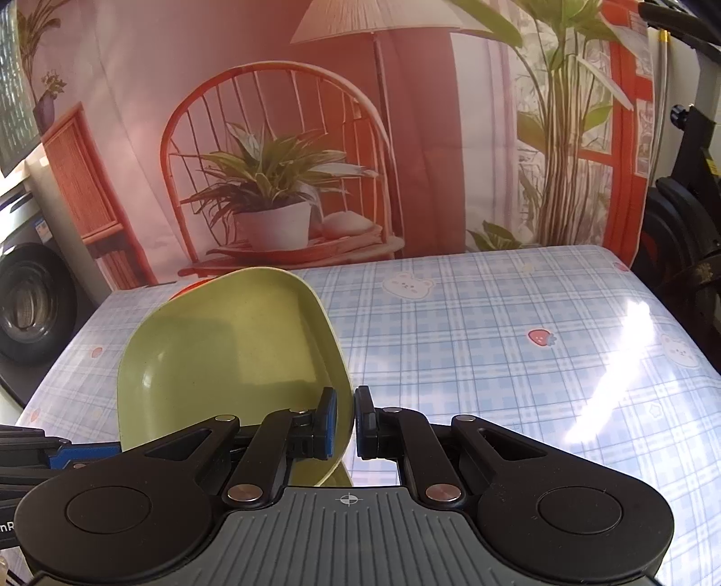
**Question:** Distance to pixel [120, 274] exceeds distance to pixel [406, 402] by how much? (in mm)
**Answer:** 398 millimetres

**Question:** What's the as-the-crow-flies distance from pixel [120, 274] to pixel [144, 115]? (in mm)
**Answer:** 402 millimetres

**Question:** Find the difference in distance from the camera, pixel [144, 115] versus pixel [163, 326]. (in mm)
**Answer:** 258 millimetres

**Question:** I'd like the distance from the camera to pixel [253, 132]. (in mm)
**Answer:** 476 millimetres

